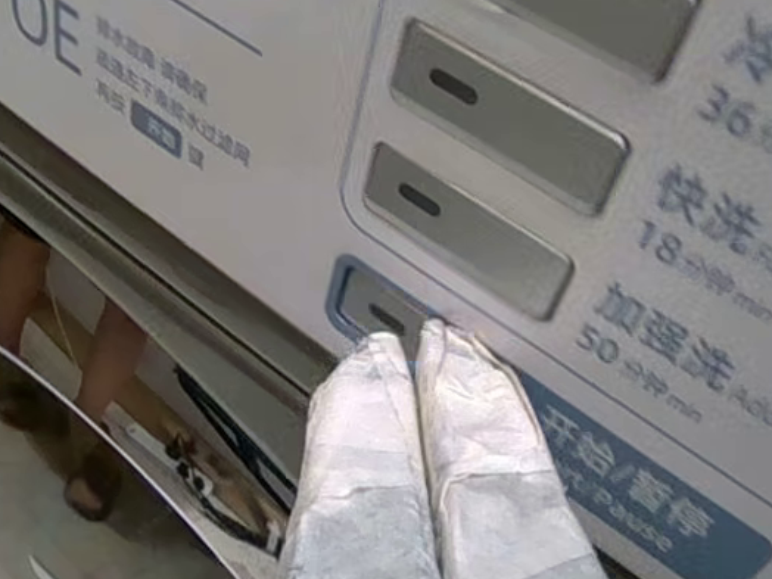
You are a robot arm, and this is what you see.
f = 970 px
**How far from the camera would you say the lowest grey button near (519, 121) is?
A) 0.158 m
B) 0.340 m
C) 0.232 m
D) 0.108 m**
D

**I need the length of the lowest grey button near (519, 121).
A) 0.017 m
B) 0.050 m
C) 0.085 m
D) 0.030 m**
D

